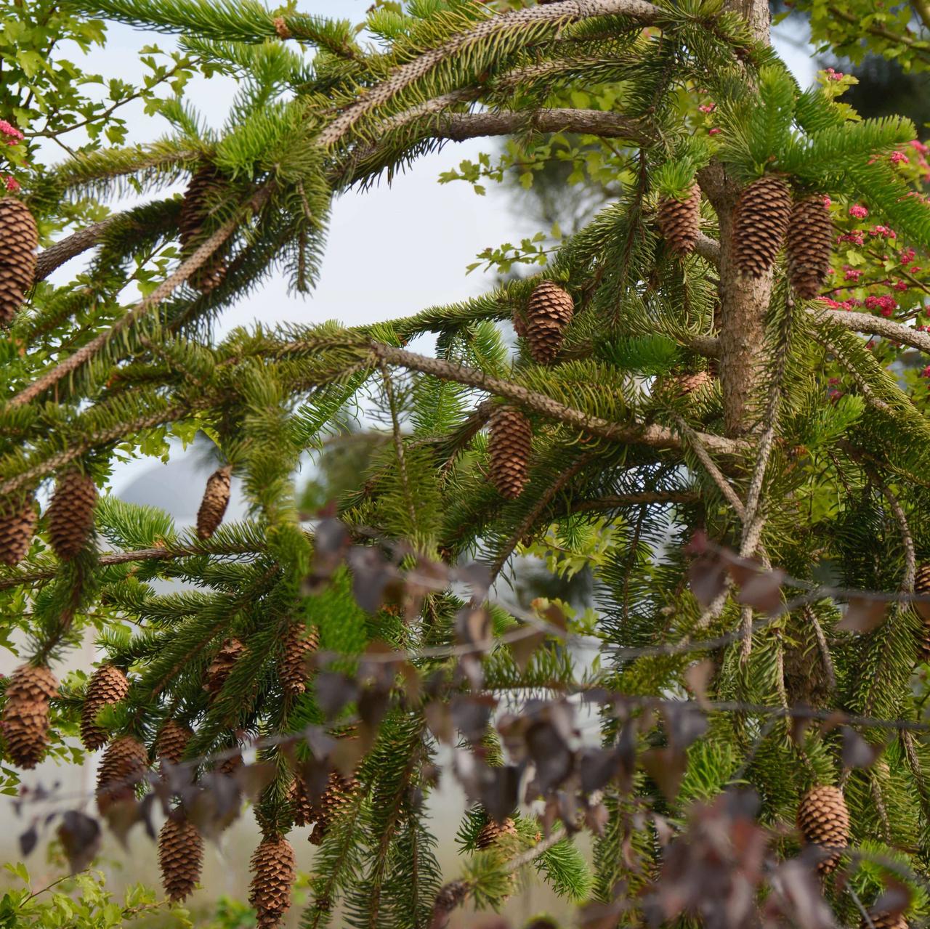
Input: What is the depth value of the cluster of pine cones seen at (761, 232), in m?
Output: Around 1.42 metres
Input: How far back from the lens is the spot at (902, 428), in m?
Output: Around 1.64 metres
Input: Camera-wise, the spot at (780, 222) or the spot at (128, 529), which is closer?
Output: The spot at (780, 222)
